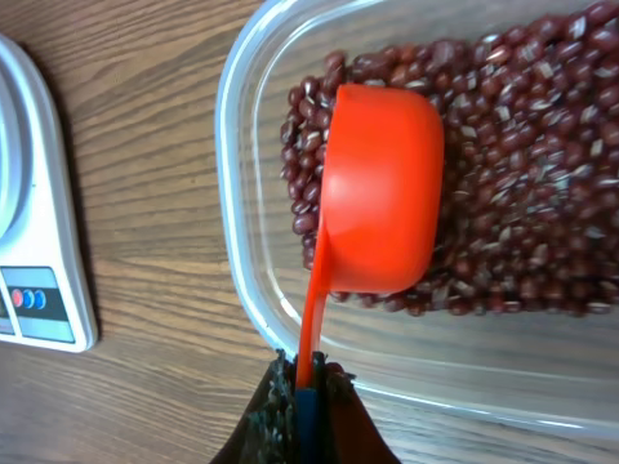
quick check: the point at (80, 191) or the point at (330, 371) closer to cam?
=> The point at (330, 371).
How far do you reckon the point at (528, 355) is from the point at (524, 116)?
=> 9.3 centimetres.
From the camera, how far is the point at (433, 177)?
=> 11.6 centimetres.
